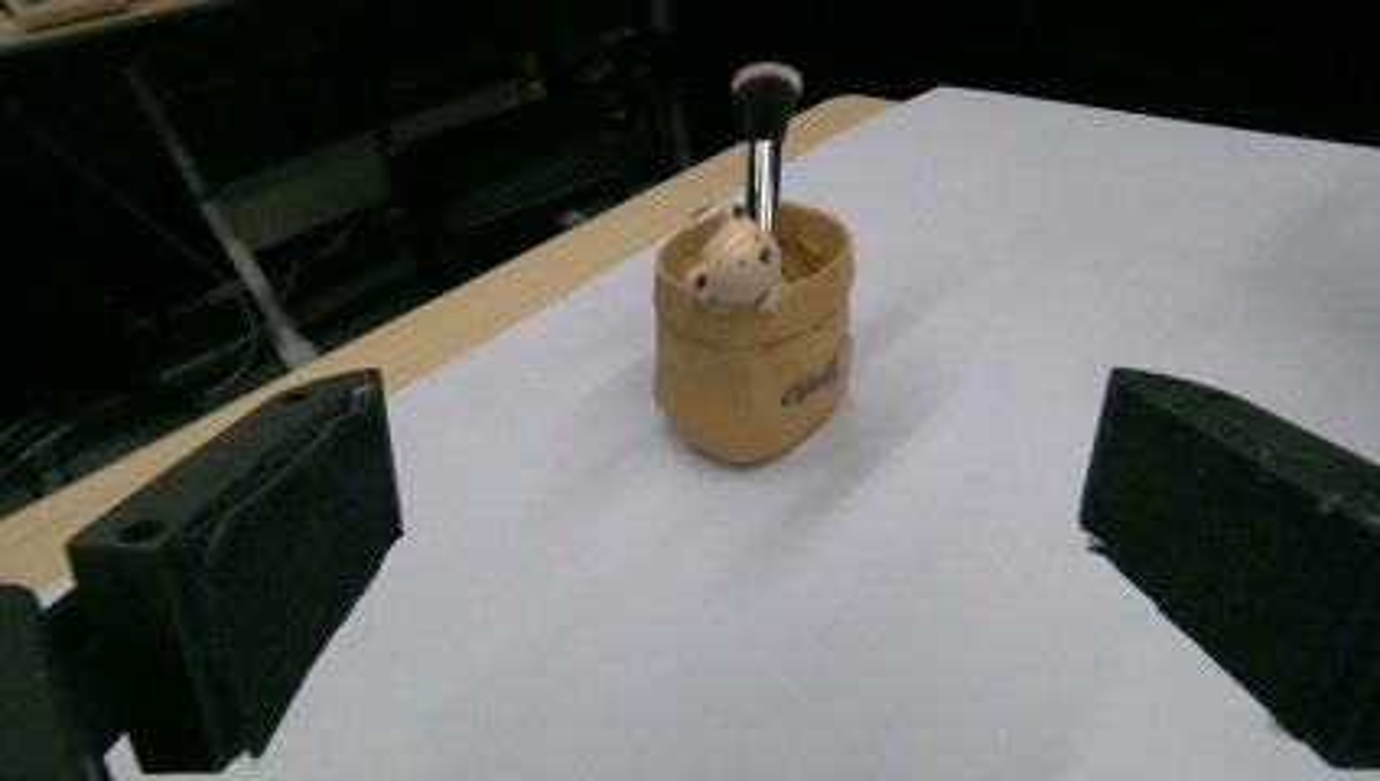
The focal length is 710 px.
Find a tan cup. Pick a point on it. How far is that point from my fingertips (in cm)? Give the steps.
Where the fingertips would meet: pixel (750, 437), depth ≈ 11.4 cm
Tan cup: pixel (750, 366), depth ≈ 25.5 cm
Ahead = object depth - fingertip depth = 25.5 - 11.4 = 14.1 cm
Right of the fingertips ≈ 1.2 cm
Down from the fingertips ≈ -1.6 cm
Distance = sqrt(ahead^2 + right^2 + down^2) = sqrt(14.1^2 + 1.2^2 + (-1.6)^2) = 14.2 cm
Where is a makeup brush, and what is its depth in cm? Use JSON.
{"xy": [769, 79], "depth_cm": 26.4}
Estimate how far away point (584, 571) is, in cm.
26.0
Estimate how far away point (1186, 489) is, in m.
0.079
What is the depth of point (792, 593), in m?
0.241
